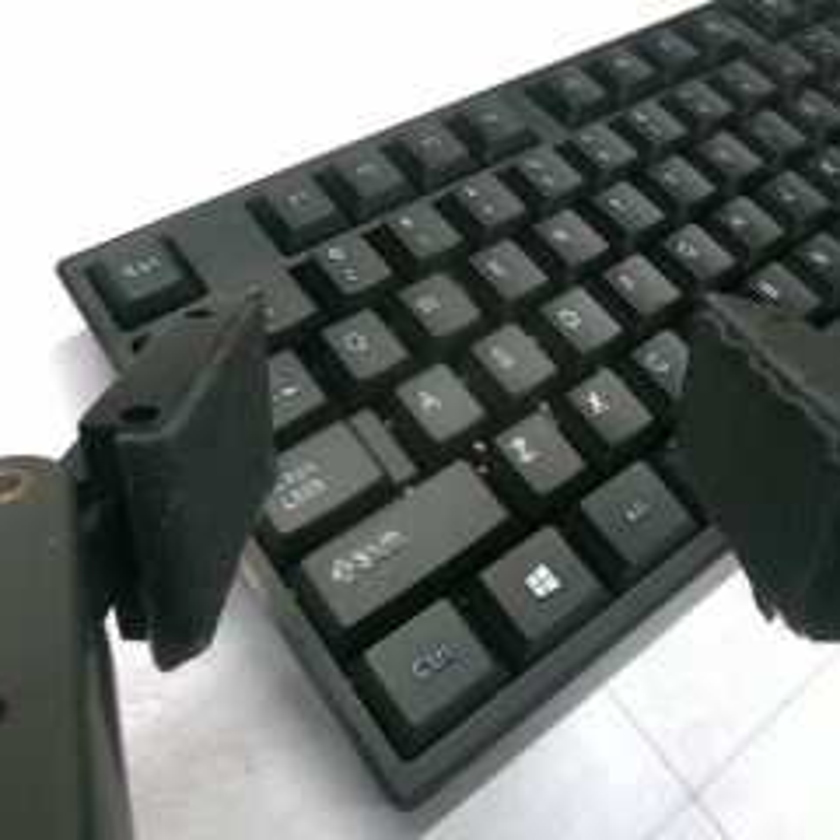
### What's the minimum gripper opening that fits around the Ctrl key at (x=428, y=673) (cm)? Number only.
2.0

